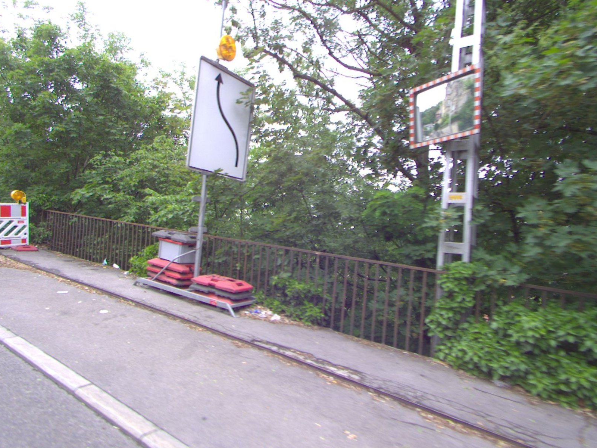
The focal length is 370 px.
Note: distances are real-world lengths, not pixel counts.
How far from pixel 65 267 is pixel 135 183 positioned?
2.42 m

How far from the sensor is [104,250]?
7.89 metres

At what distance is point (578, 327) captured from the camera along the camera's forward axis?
3.24m

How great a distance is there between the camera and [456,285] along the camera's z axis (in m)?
4.01

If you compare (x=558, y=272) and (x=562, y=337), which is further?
(x=558, y=272)

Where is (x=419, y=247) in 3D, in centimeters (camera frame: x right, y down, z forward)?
(170, 32, 519)

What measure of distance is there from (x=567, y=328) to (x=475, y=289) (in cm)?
87

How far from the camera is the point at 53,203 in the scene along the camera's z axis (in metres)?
9.27

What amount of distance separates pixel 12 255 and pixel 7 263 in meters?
0.80

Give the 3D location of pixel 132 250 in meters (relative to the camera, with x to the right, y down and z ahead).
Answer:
(-3.84, 0.60, 8.41)

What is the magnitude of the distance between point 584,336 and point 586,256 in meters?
0.67

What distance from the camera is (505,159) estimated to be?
16.5 feet

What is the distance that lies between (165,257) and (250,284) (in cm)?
144

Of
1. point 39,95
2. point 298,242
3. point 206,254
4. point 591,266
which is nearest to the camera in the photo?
point 591,266

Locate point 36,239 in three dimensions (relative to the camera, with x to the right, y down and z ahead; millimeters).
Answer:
(-6473, 383, 8944)

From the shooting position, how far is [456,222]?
4548mm

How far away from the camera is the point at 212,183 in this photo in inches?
297

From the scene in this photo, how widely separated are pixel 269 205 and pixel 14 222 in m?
6.74

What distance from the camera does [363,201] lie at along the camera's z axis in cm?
529

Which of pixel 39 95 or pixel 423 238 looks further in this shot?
pixel 39 95

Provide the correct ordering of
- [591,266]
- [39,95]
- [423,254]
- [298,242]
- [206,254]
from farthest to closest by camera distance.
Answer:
[39,95], [206,254], [298,242], [423,254], [591,266]

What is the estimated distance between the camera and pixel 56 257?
26.2ft

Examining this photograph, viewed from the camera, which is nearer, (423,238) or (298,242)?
(423,238)
